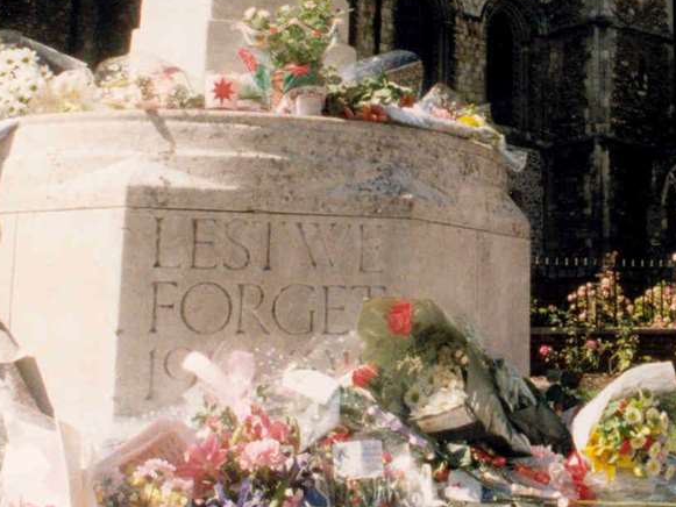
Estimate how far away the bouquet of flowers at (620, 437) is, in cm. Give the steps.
Edge pixels: (582, 451), (668, 451)
Real size: about 27.9 cm
Size in pixels = 668 - 582 = 86 px
Focal length: about 1220 px
Depth = focal length * real size / size in pixels = 1220 * 27.9 / 86 = 395.8 cm
